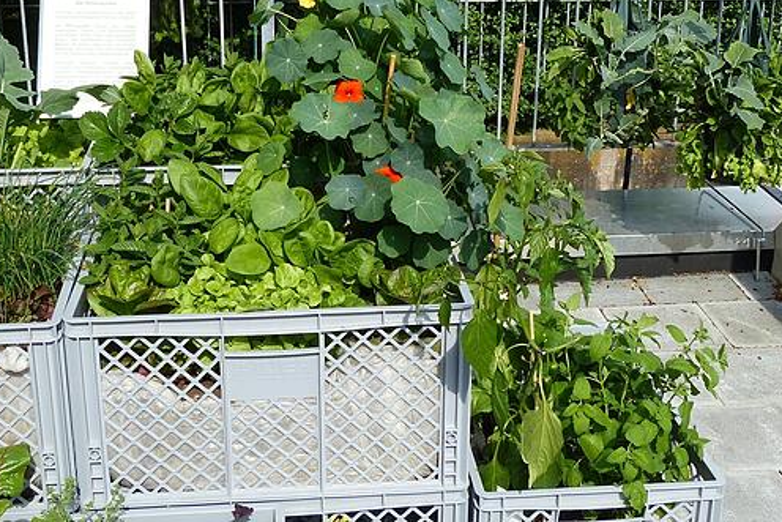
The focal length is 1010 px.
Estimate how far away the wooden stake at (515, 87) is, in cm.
283.0
